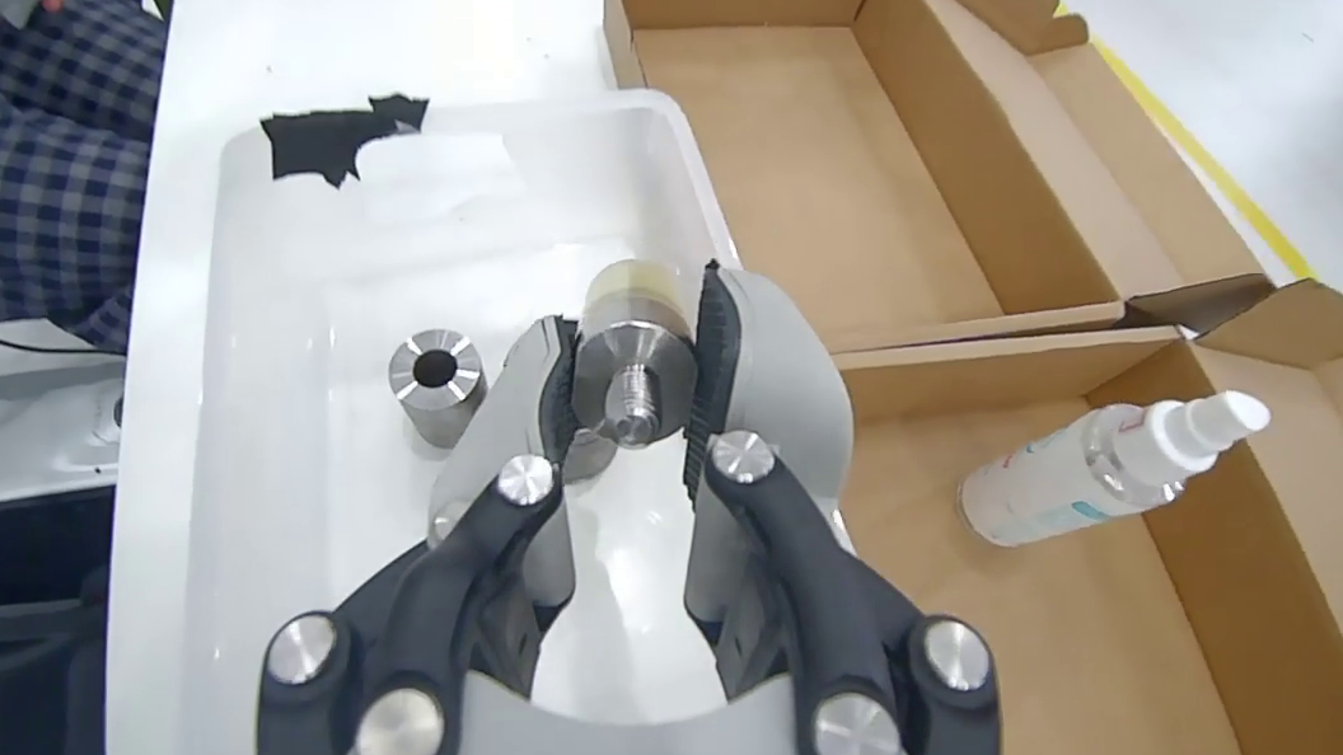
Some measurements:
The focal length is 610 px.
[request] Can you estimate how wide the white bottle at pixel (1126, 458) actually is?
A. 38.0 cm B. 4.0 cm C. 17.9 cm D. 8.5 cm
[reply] B
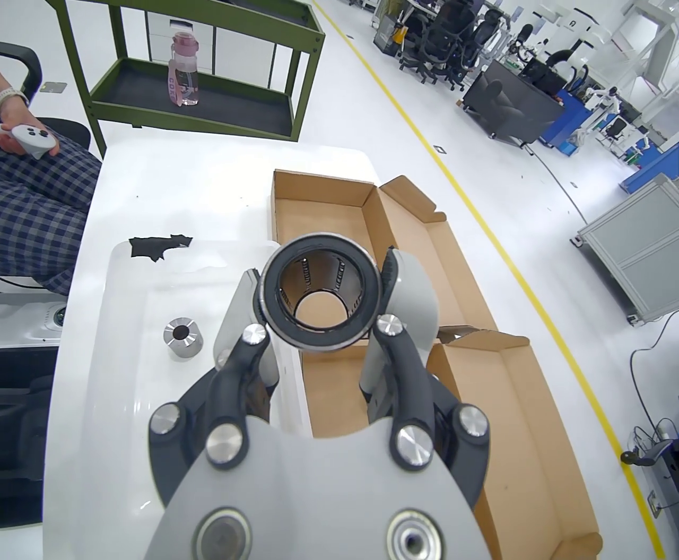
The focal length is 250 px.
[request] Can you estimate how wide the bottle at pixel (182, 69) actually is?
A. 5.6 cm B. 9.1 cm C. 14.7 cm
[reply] B
